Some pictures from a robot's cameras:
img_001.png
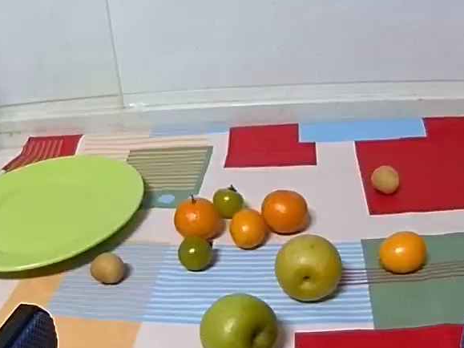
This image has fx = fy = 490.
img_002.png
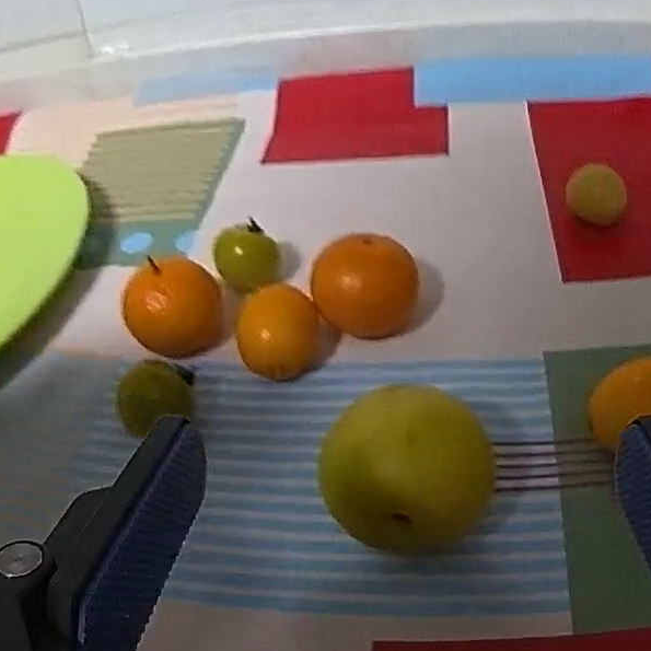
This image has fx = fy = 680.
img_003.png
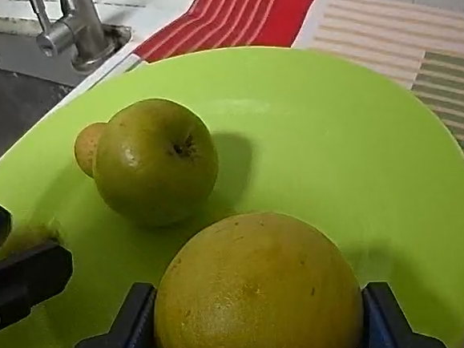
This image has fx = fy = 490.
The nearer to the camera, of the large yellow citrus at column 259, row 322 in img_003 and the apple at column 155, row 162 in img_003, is the large yellow citrus.
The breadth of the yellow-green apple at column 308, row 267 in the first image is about 0.05 meters.
